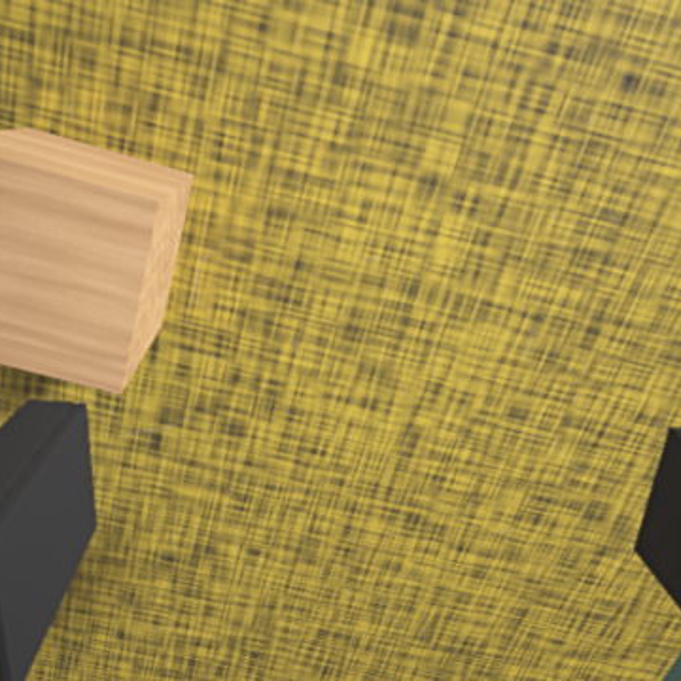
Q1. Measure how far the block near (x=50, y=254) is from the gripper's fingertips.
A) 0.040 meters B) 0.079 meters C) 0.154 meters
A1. B

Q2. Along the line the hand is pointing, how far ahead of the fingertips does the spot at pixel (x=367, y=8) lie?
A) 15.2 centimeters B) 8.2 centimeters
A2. B

